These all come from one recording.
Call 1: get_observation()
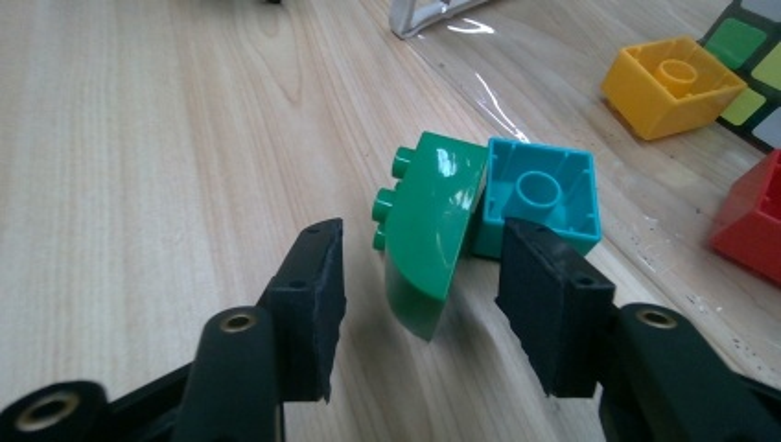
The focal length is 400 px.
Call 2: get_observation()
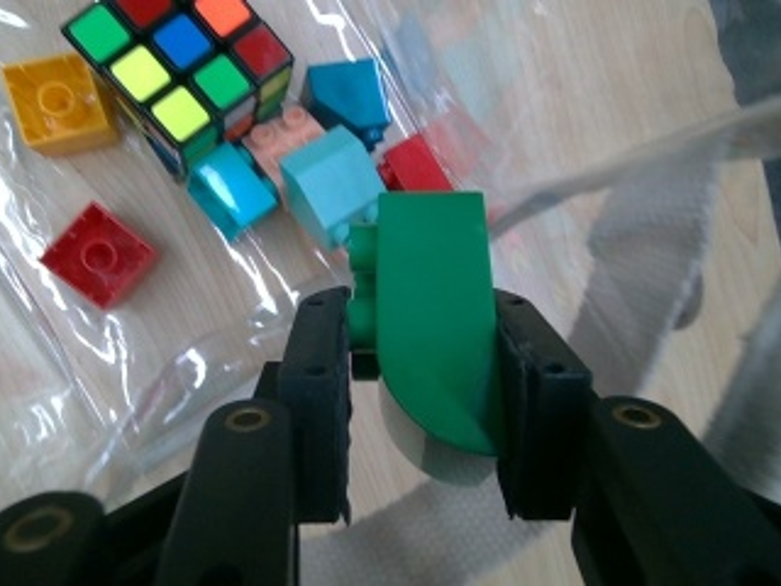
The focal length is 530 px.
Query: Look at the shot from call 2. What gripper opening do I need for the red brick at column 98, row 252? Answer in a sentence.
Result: I'd estimate 0.033 m.
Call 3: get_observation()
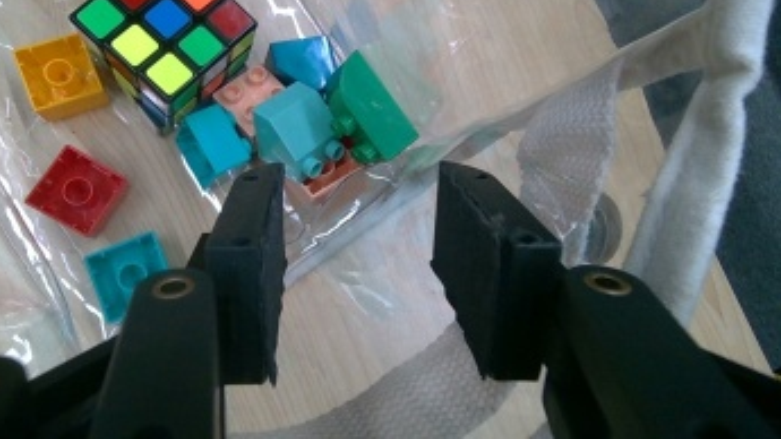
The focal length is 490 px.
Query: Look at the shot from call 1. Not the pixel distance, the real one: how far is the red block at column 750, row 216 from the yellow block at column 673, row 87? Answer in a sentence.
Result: My estimate is 0.056 m.
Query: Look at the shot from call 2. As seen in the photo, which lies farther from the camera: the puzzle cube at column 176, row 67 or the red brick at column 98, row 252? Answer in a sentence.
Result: That would be the red brick.
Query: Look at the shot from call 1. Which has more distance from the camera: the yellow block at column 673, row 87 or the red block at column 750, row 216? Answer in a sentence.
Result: I'd go with the yellow block.
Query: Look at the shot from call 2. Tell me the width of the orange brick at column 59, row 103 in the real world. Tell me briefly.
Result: Something like 0.033 m.
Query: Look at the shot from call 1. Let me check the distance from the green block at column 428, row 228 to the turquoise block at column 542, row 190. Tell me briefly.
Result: ~0.043 m
